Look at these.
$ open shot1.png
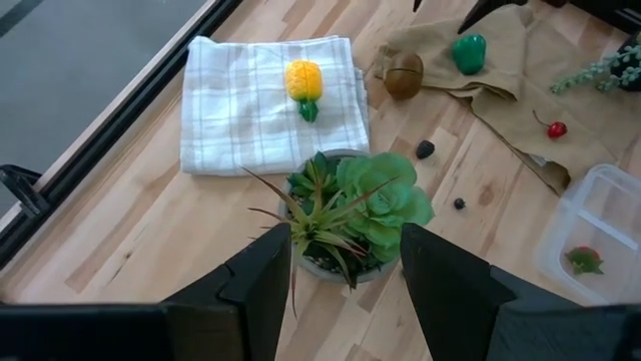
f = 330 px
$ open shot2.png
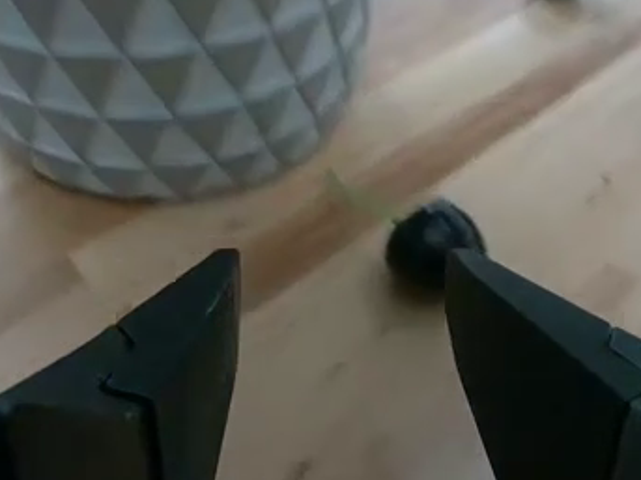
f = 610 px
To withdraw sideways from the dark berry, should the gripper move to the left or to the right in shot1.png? left
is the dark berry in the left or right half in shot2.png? right
